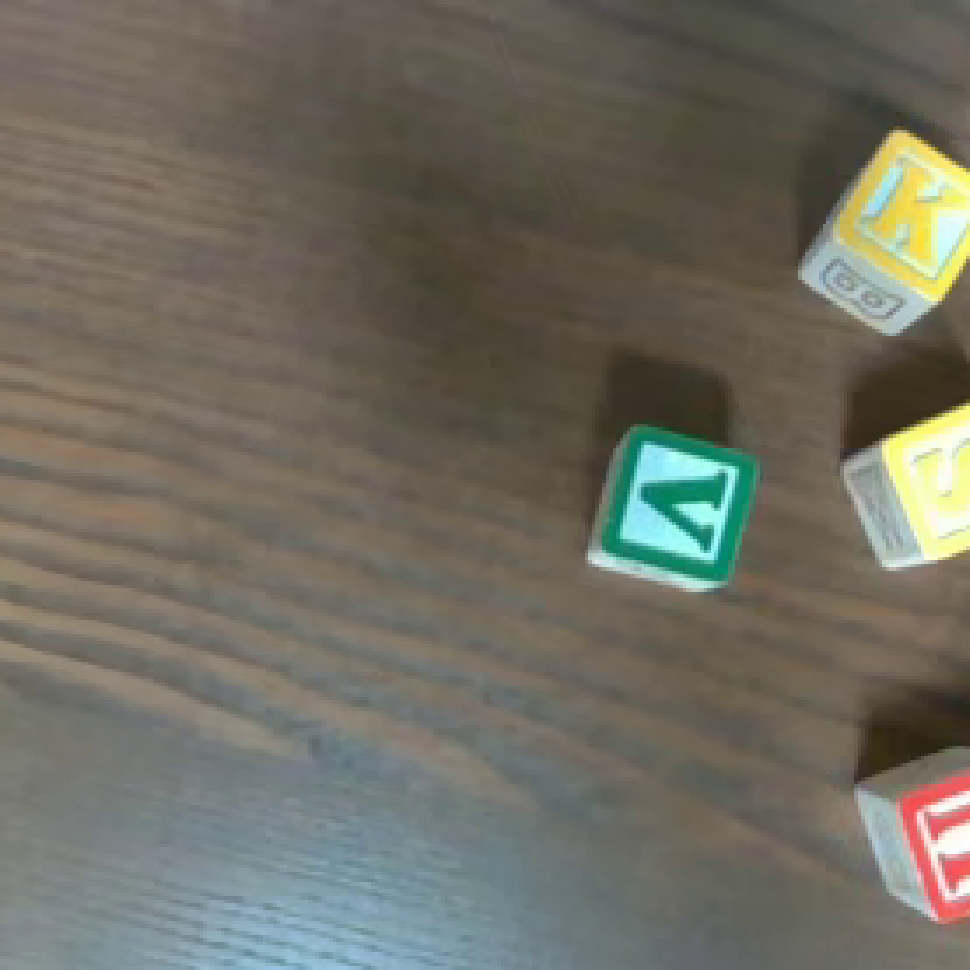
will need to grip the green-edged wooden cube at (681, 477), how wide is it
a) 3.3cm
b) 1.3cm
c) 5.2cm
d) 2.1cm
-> a)
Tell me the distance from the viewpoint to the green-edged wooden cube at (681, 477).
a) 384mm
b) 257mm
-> b)
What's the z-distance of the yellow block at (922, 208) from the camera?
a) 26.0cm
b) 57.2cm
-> a)
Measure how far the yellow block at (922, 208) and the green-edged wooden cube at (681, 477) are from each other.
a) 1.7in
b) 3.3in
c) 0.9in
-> b)
